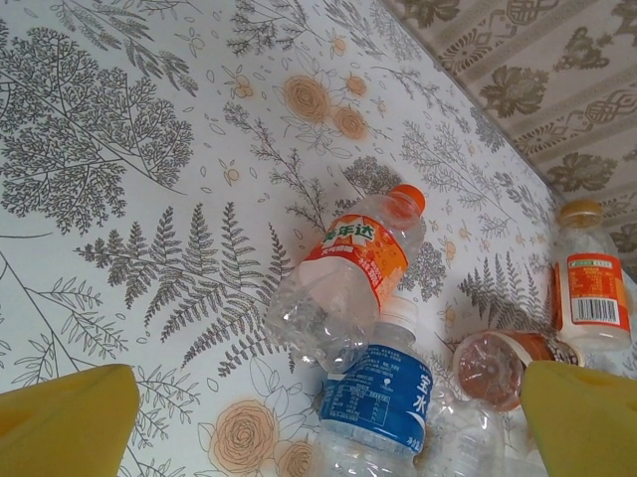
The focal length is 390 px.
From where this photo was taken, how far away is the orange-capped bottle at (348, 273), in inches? 8.3
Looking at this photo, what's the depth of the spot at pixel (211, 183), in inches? 9.6
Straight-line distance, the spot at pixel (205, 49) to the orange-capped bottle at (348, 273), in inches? 7.2
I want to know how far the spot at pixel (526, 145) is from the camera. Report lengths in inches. 18.6
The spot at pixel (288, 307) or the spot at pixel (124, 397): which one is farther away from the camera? spot at pixel (288, 307)
